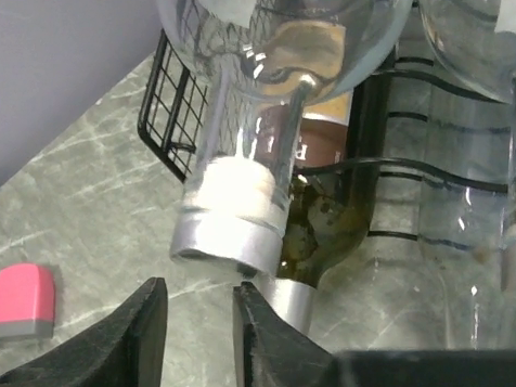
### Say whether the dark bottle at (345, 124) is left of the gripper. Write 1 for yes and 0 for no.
0

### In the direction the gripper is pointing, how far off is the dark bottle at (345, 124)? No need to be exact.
approximately 11 cm

